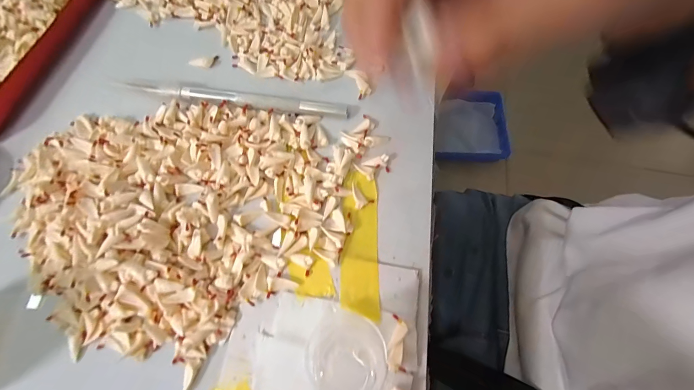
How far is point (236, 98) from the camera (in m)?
0.195
